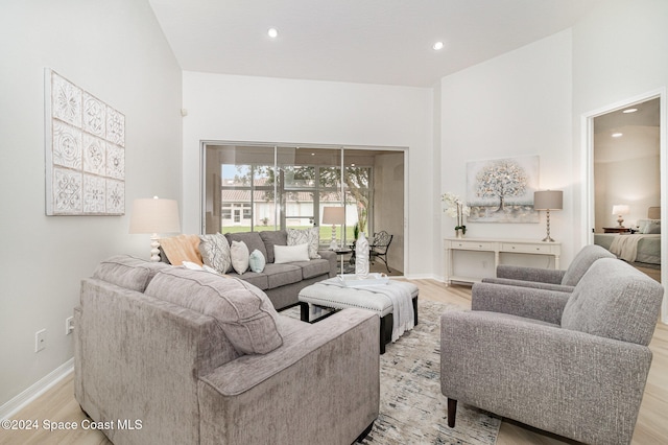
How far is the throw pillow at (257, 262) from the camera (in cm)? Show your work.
Edges: (257, 249), (257, 273)
Physical span ≈ 28.4 cm
Span in the image = 273 - 249 = 24 px
Focal length ≈ 310 px
Depth = focal length · physical span / span in the image = 310 · 28.4 / 24 = 366.8 cm
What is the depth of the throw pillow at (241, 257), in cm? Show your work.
Edges: (241, 240), (241, 275)
Physical span ≈ 39.5 cm
Span in the image = 275 - 240 = 35 px
Depth = focal length · physical span / span in the image = 310 · 39.5 / 35 = 349.9 cm
